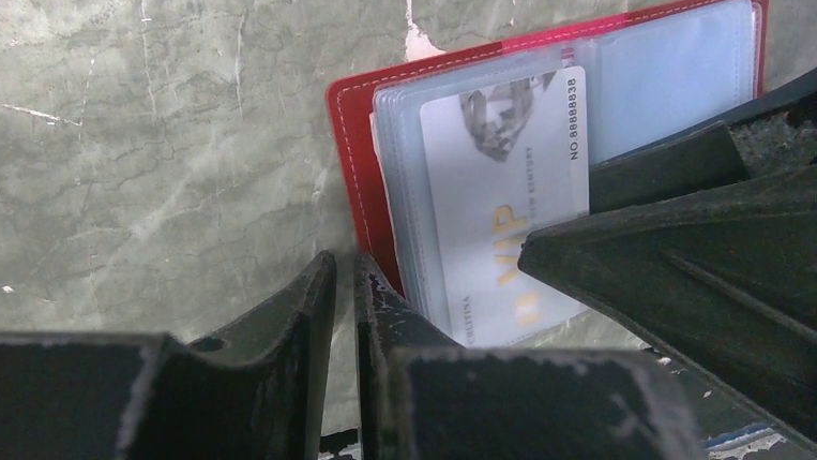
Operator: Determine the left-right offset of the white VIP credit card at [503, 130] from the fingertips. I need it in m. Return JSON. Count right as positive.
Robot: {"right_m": 0.047}
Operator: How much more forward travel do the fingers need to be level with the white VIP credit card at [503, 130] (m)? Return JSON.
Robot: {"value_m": 0.021}
